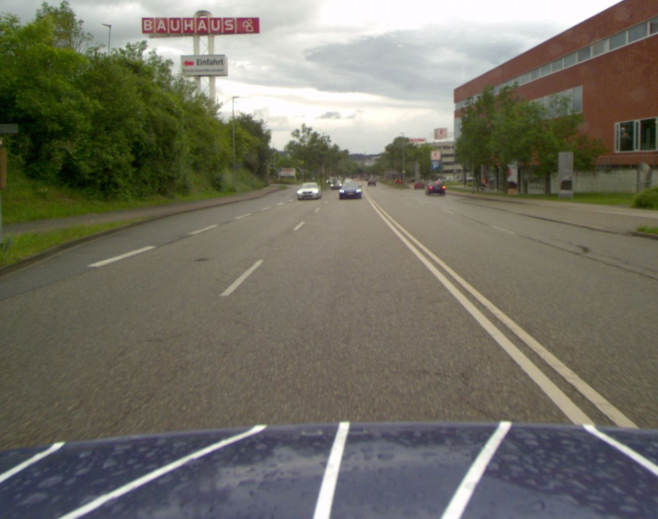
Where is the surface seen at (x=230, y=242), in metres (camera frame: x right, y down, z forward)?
(-2.80, -0.55, 13.79)

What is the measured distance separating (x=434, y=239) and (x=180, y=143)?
23.9 m

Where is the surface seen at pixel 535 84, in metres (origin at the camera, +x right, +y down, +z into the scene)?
(24.04, -20.24, 52.06)

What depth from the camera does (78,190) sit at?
2428 centimetres

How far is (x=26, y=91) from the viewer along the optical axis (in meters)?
19.9

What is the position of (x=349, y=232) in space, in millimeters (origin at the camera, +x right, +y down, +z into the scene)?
(638, -867, 14774)

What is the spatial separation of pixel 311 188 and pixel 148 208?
17.0 meters

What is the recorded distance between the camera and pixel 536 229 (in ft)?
53.0

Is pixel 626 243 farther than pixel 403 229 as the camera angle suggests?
No

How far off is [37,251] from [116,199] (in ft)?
53.0

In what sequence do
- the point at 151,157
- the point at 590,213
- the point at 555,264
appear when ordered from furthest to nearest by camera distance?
1. the point at 151,157
2. the point at 590,213
3. the point at 555,264

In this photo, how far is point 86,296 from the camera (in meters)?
7.75

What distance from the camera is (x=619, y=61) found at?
1470 inches

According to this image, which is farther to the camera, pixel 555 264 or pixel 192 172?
pixel 192 172

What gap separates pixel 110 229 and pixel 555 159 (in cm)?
2893

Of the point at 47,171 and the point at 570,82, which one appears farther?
the point at 570,82

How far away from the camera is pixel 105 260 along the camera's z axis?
11.3 meters

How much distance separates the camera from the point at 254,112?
74.3 m

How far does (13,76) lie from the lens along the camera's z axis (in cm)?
1981

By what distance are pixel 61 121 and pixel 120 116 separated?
3.48 metres

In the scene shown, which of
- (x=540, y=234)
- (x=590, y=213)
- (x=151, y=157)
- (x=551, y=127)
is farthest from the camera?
(x=551, y=127)

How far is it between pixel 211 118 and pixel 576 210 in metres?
35.3

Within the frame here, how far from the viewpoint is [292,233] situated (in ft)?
50.8
